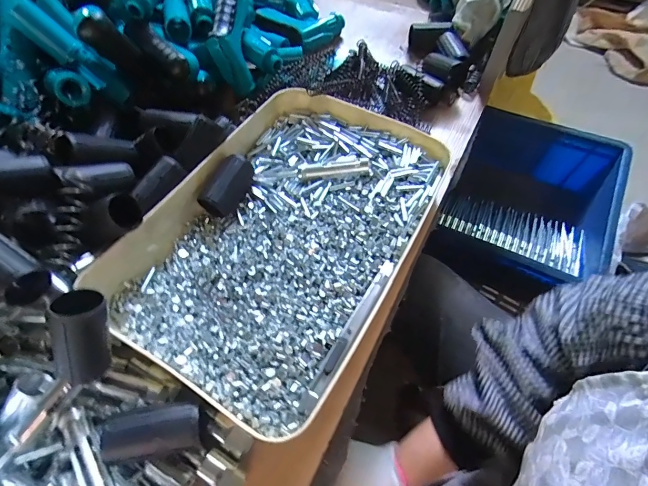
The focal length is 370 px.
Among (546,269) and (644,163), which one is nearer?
(546,269)

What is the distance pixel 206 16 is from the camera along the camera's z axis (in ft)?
1.513

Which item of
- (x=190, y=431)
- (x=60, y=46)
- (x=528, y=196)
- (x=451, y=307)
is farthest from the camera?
(x=528, y=196)

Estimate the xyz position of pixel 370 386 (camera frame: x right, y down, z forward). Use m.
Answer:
(0.098, 0.299, 0.763)

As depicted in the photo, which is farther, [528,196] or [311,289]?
[528,196]

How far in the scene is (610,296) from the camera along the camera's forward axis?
27.7cm

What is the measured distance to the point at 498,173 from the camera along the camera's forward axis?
83.2 centimetres

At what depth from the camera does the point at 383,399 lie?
0.743 m

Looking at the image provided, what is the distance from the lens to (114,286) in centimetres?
33.2

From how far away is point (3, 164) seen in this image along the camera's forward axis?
0.306m

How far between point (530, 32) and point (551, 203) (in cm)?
35.9

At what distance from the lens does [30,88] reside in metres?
0.360

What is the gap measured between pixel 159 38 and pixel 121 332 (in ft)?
1.122

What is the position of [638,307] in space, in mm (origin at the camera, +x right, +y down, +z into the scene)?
(216, 44, 252)

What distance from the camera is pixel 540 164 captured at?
0.752 meters

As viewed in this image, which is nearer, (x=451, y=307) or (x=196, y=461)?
(x=196, y=461)

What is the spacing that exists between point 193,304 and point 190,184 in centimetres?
12.7

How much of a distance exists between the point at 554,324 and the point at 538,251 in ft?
1.094

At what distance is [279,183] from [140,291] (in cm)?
17.4

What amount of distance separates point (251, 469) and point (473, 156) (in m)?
0.768

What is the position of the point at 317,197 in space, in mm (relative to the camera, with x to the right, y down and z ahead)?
(-7, -48, 380)

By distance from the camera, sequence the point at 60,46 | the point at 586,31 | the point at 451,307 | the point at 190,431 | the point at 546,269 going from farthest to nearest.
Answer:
the point at 586,31 → the point at 546,269 → the point at 451,307 → the point at 60,46 → the point at 190,431

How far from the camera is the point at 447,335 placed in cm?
45.6
